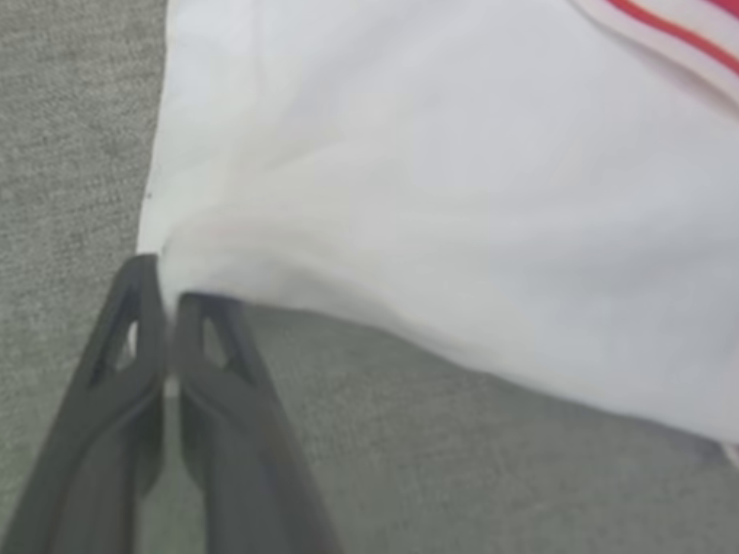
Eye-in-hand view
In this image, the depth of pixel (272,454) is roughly 71 millimeters.
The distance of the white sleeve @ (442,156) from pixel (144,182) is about 55 millimeters.
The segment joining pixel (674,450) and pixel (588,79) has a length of 71 millimeters.
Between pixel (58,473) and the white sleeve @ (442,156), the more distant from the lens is the white sleeve @ (442,156).
